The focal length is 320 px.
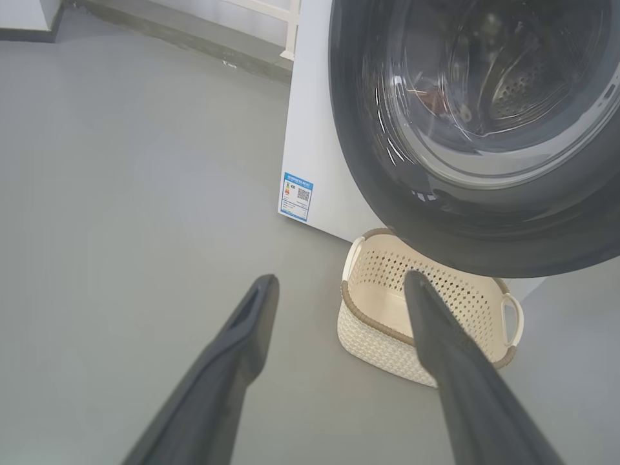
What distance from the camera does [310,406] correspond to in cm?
46.0

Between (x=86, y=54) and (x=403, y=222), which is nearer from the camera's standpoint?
(x=403, y=222)

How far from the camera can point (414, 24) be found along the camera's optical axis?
40.5cm

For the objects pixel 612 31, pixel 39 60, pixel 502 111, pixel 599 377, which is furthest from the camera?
pixel 39 60

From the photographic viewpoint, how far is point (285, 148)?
0.592 metres

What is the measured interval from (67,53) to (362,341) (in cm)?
136.2

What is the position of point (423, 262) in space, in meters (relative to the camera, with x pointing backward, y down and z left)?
(-0.573, 0.058, -0.214)

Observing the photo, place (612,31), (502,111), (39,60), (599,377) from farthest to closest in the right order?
(39,60), (599,377), (502,111), (612,31)

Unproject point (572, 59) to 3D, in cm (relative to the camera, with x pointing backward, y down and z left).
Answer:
(-35.2, -22.5, -33.7)

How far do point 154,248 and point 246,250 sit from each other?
16.4cm

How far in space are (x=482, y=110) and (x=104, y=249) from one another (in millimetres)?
675

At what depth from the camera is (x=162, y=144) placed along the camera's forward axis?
2.767 ft

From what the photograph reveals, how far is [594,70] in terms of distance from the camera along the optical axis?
337 millimetres

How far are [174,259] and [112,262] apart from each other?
9.8 centimetres

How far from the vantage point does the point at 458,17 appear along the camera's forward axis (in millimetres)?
389

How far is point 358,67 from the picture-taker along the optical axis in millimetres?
430

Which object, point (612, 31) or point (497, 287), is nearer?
point (612, 31)

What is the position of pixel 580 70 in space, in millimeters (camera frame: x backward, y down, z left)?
(-350, -209, -347)

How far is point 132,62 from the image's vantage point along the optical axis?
1.175m

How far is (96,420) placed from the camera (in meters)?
0.421

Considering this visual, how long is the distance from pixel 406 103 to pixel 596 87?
243 millimetres

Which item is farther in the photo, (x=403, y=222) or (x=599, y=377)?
(x=599, y=377)

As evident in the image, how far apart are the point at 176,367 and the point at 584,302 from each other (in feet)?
2.895
